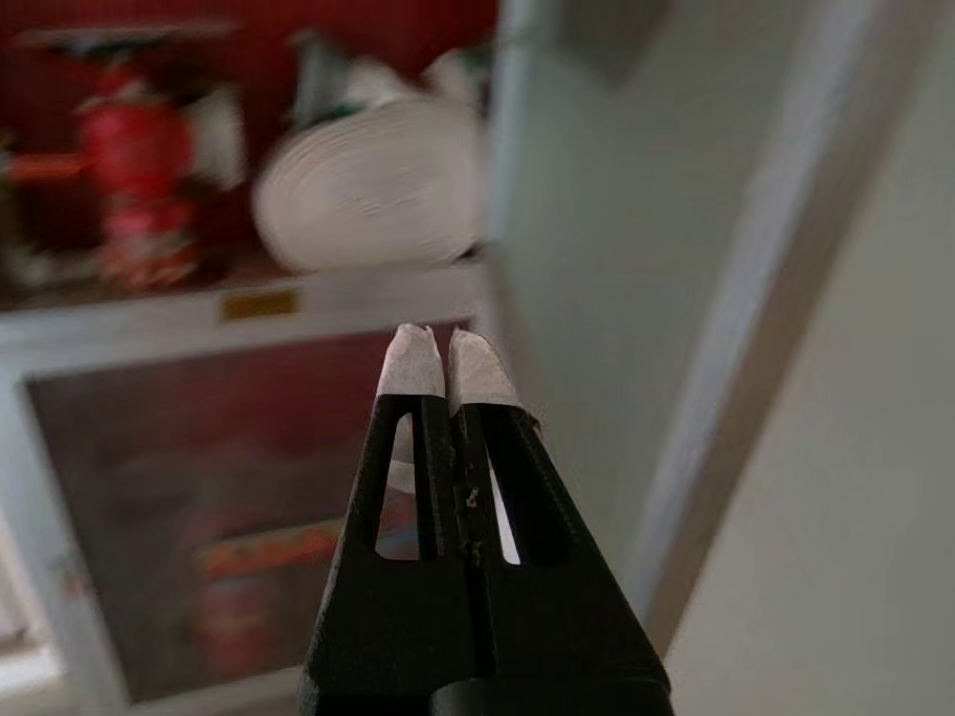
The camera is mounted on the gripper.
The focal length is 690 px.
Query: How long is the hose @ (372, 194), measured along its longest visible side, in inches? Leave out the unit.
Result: 10.4
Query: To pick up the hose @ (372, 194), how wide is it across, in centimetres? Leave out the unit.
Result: 18.0
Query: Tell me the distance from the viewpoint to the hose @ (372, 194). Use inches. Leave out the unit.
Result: 31.4
